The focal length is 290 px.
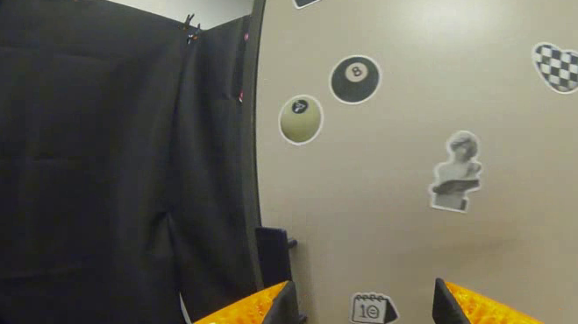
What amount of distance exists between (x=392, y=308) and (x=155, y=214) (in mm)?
1005

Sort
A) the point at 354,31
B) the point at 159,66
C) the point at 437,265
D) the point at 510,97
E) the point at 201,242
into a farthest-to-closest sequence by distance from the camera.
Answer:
the point at 159,66
the point at 201,242
the point at 354,31
the point at 437,265
the point at 510,97

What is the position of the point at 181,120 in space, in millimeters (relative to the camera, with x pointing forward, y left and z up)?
(1044, 435, 182)

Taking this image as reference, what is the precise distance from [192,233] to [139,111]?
2.020ft

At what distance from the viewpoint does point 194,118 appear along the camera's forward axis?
1030mm

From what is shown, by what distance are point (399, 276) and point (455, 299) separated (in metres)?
0.093

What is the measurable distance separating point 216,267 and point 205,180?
0.343 m

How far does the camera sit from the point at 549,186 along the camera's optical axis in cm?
12.4

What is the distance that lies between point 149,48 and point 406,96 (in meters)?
1.377

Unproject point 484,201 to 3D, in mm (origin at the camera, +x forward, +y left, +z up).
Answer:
(151, -128, -31)

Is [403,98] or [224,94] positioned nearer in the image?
[403,98]

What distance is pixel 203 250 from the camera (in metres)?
0.929

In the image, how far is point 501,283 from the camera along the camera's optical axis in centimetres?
13.8

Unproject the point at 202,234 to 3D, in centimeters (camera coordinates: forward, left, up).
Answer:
(93.2, 31.9, -27.9)

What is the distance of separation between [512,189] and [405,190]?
7.7 cm

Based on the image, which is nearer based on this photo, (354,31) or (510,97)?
(510,97)

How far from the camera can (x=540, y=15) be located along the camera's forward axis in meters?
0.120

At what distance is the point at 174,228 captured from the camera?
3.196 feet

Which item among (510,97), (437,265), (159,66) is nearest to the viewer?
(510,97)

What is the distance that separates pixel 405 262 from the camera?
18.2cm

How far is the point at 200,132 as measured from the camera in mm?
1011

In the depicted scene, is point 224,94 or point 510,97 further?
point 224,94

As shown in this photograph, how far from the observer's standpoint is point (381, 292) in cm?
19.2
